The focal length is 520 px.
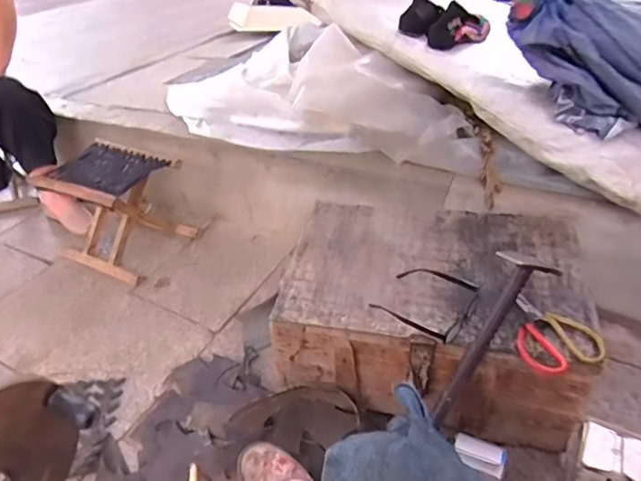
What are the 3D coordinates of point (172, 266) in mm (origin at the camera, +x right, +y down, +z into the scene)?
(-414, 72, 1430)

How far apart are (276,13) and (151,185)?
4.060 ft

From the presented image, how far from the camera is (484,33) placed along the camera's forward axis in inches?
47.69

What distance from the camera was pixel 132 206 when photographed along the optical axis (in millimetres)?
1371

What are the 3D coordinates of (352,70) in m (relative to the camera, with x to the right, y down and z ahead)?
(0.067, -0.370, 1.147)

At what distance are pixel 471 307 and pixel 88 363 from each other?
0.823 m

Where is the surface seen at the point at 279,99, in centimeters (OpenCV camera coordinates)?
(-10.9, -37.1, 137.7)

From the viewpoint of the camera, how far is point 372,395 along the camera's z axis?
95.2cm

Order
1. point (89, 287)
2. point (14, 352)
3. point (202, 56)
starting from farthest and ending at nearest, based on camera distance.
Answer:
point (202, 56)
point (89, 287)
point (14, 352)

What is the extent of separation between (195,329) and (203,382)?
199 mm

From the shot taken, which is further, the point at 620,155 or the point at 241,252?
the point at 241,252

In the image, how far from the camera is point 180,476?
2.915 feet

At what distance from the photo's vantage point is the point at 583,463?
81.4cm

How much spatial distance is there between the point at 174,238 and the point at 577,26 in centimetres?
111.9

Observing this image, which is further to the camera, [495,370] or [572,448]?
[572,448]

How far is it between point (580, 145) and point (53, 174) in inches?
48.79

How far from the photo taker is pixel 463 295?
908 mm

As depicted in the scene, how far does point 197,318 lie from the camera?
4.111 ft

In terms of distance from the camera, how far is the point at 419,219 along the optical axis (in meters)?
1.068

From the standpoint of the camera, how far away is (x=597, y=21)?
0.872 meters

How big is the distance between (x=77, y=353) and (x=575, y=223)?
3.583 feet

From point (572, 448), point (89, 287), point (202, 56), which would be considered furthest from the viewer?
point (202, 56)
